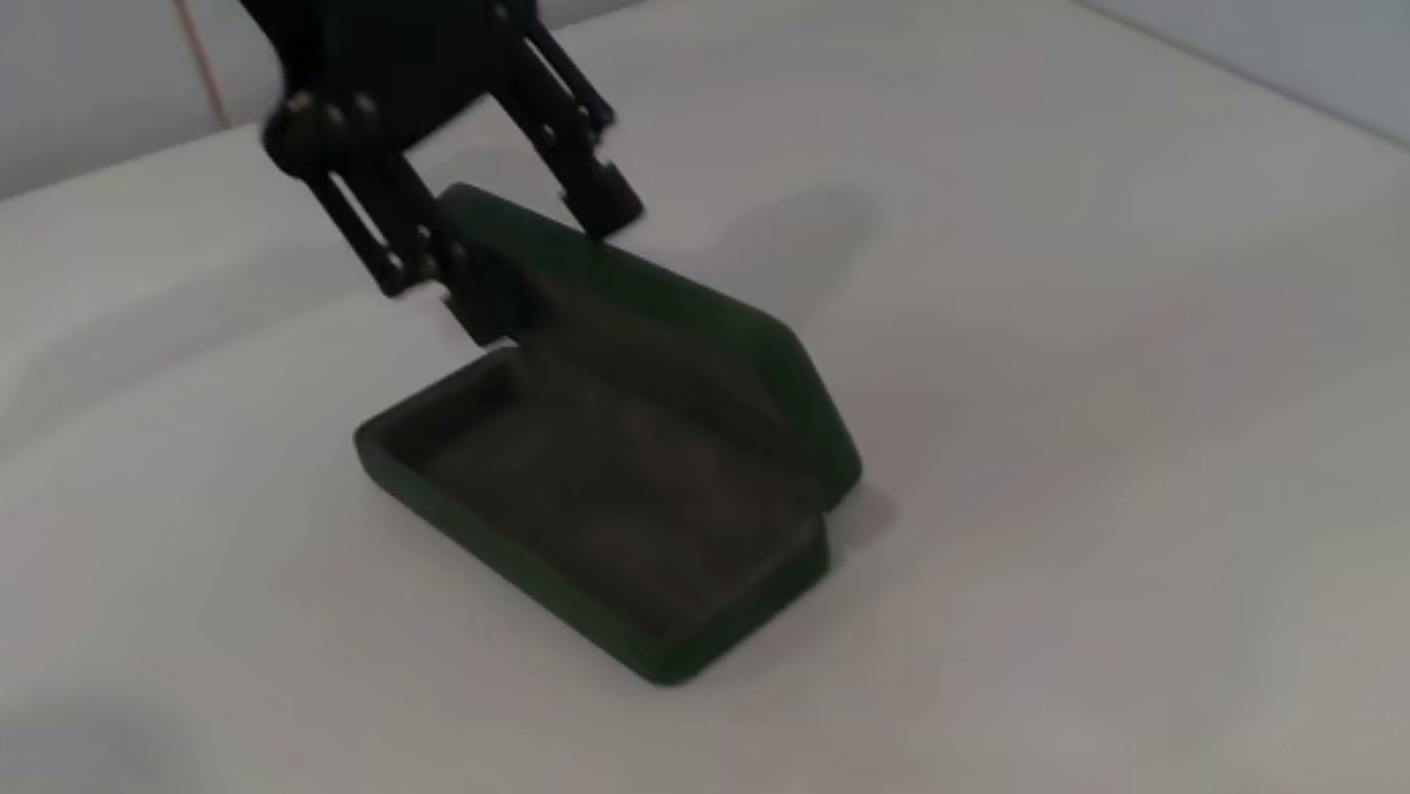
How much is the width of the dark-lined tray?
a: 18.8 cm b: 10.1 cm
b: 10.1 cm

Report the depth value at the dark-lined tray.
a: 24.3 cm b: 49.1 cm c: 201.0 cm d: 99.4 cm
b: 49.1 cm

